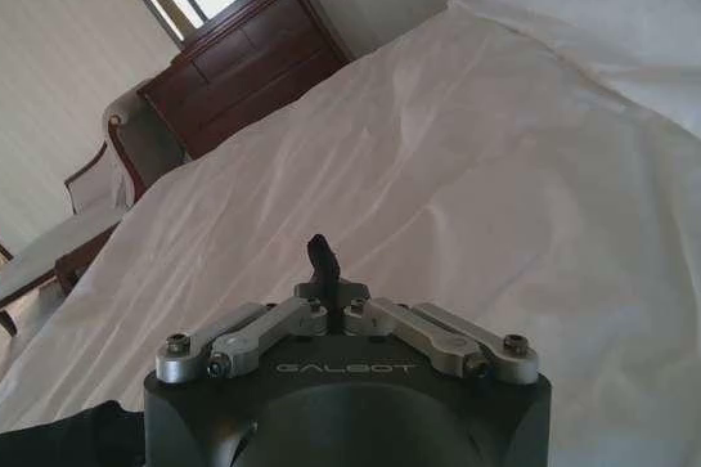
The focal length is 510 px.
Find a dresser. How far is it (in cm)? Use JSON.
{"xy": [274, 49], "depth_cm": 286.4}
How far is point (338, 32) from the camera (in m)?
3.29
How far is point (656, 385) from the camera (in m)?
0.28
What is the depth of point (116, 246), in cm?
125.8
